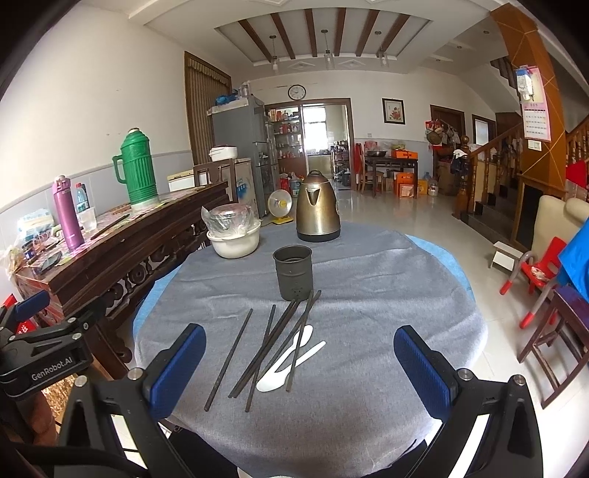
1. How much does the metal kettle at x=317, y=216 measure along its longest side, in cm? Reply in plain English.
Roughly 24.4 cm.
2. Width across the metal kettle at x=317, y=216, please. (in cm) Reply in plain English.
I'd say 13.6 cm.
